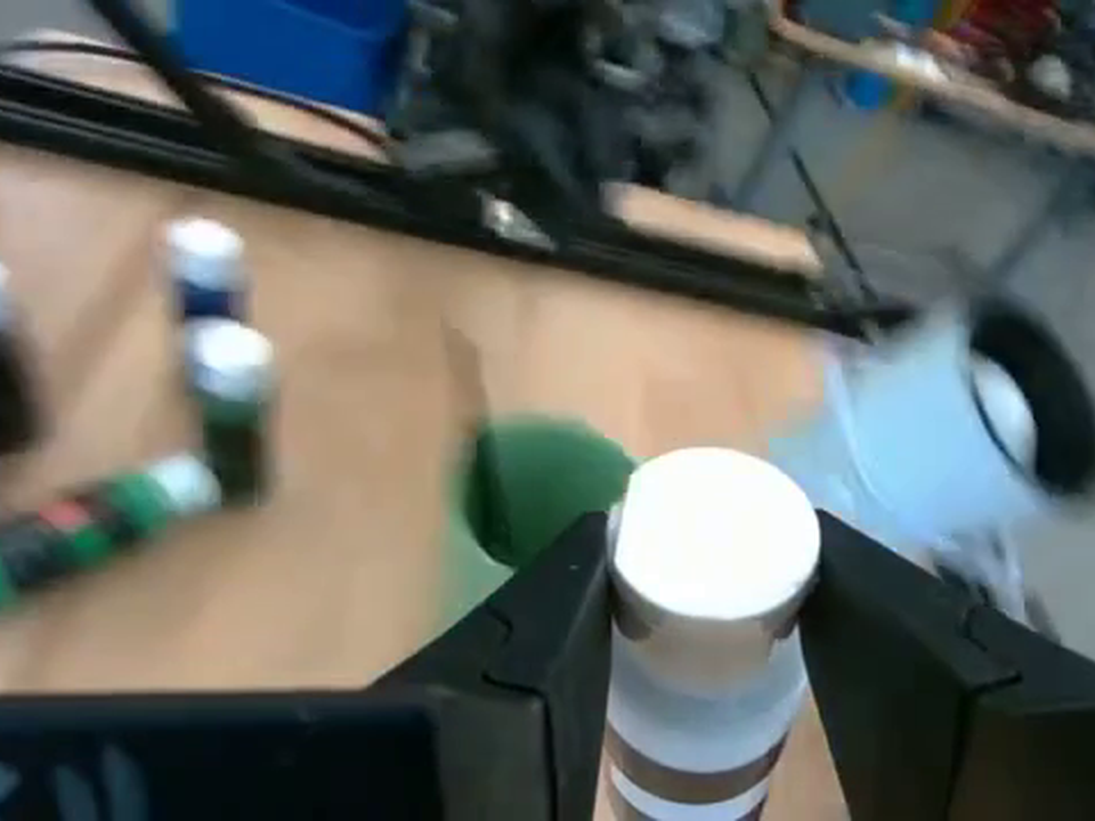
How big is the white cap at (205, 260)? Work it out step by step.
True size: about 3.4 cm
Edge pixels: (205, 220), (205, 286)
Size in pixels = 286 - 220 = 66 px
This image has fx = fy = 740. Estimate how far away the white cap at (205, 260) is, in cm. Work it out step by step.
Distance from the camera = focal length * true size / size in pixels = 740 * 3.4 / 66 = 38.1 cm
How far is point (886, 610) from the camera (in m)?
0.073
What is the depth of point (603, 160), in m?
0.378
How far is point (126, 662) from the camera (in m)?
0.308
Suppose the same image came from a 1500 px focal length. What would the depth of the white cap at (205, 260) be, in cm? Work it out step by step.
Distance from the camera = focal length * true size / size in pixels = 1500 * 3.4 / 66 = 77.3 cm
